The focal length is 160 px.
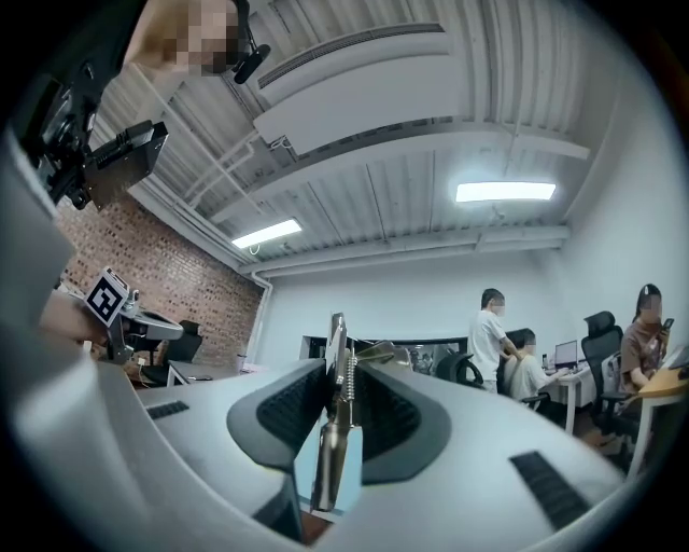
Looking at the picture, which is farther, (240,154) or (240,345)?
(240,345)

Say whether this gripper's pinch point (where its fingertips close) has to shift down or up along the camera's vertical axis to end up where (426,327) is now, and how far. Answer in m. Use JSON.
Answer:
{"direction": "down", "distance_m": 0.651}

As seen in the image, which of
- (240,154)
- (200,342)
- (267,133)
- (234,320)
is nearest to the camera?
(267,133)

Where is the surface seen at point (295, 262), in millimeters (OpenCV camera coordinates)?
(-746, -181, 2371)

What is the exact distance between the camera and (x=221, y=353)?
207.9 centimetres

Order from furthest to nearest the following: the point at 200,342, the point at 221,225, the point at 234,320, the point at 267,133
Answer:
the point at 234,320
the point at 221,225
the point at 200,342
the point at 267,133

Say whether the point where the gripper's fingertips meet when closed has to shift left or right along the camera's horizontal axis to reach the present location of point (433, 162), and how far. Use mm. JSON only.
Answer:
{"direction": "right", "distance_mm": 886}

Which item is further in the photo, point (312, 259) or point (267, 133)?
point (312, 259)

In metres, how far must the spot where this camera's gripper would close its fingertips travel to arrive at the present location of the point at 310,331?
2.533

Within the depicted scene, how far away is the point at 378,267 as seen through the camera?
2563 mm

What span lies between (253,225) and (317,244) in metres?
1.036

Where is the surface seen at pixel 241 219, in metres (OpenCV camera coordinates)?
(-1.512, -0.806, 2.075)

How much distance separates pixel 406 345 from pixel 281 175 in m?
2.505

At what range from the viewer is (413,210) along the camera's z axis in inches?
74.52

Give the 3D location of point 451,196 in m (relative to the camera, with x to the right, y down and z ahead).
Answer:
(1.252, -0.918, 1.612)

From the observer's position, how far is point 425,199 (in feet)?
5.654

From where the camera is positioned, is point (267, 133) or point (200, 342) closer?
point (267, 133)

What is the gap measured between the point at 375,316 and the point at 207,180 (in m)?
2.727

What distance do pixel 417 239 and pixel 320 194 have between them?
126.6cm

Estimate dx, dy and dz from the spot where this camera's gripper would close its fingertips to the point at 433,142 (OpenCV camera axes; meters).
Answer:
(0.688, -1.073, 0.857)

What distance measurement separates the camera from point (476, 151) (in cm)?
109.4

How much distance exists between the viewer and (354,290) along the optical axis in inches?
100.02

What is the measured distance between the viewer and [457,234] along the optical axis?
1660 millimetres

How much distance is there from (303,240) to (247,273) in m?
1.142

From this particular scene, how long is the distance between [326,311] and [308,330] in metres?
0.422

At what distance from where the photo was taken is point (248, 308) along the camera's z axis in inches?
106.38

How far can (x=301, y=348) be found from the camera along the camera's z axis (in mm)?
2328
